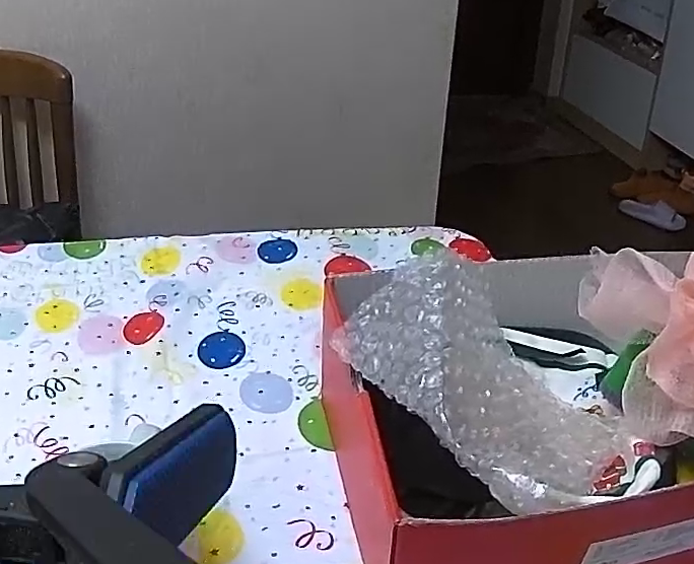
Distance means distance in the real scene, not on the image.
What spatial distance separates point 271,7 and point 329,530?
3.438 ft

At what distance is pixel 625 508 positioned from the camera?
33.2 cm

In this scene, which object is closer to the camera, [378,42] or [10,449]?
[10,449]

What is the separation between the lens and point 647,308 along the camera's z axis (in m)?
0.389

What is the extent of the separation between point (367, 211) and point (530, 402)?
1180mm

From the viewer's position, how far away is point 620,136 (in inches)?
109.75

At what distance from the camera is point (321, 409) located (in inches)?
21.05

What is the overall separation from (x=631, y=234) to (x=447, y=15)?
4.012 ft

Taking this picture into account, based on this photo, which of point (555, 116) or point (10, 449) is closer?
point (10, 449)

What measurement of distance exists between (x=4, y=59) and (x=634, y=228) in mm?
1931

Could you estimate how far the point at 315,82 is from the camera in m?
1.375

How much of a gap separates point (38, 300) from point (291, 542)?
33.1 cm

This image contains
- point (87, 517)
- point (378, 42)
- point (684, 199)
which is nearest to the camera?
point (87, 517)

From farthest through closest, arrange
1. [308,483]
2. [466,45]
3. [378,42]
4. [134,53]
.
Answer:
[466,45] > [378,42] > [134,53] > [308,483]

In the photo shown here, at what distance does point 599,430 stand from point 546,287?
0.149 meters

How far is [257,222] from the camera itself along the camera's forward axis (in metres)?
1.493

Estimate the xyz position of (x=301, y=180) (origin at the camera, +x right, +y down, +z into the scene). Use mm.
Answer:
(-90, -197, 1474)

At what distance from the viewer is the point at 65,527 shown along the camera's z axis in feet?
0.275

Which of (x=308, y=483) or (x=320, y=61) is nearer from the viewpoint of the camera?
(x=308, y=483)

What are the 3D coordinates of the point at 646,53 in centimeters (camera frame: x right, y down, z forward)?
(111.5, -86.3, 261.1)

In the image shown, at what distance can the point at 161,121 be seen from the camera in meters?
1.332

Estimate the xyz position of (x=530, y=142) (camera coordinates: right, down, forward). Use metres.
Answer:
(0.710, -0.546, 2.877)

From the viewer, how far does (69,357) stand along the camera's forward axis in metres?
0.566
